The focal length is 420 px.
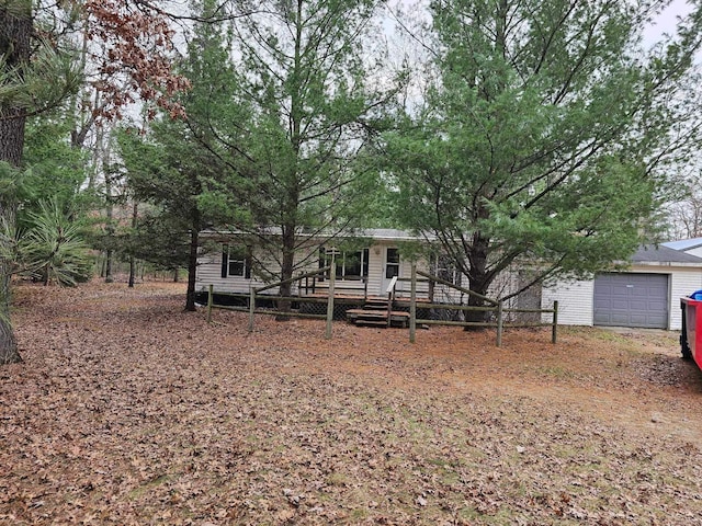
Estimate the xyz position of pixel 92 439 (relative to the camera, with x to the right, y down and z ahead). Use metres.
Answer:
(-2.29, 1.57, 3.71)

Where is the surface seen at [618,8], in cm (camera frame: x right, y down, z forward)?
(492, -470, 771)

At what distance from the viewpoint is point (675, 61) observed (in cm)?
757

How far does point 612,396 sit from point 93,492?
6278 mm

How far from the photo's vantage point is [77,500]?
113 inches

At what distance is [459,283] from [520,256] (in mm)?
4935

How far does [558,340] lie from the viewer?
421 inches

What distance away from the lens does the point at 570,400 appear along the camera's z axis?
559cm

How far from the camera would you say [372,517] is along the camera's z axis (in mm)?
2711

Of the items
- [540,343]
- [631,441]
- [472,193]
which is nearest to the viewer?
[631,441]

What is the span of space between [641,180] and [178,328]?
9.98 meters

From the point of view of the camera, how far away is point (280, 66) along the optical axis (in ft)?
31.1

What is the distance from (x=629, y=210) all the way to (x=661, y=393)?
2.96 meters

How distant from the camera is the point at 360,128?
376 inches

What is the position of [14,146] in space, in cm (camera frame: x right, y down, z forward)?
(-401, -139, 500)

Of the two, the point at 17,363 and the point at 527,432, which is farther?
the point at 17,363

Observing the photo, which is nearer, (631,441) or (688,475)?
(688,475)

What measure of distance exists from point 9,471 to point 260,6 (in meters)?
8.34

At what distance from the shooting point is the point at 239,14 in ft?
23.3

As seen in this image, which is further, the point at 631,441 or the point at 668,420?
the point at 668,420

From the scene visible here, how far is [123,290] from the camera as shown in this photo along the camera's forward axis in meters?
19.7

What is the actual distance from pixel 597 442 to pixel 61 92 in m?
5.38

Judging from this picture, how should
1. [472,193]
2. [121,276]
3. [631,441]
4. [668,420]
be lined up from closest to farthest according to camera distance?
[631,441] → [668,420] → [472,193] → [121,276]
